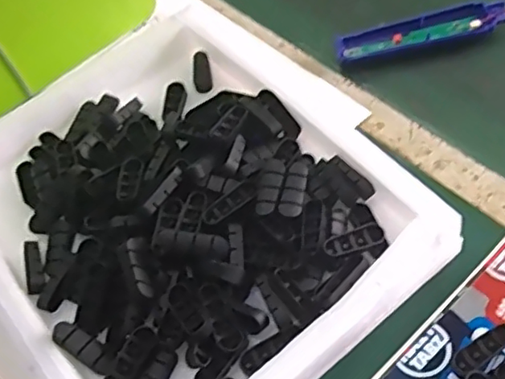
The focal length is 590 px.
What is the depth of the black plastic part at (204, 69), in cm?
54.3
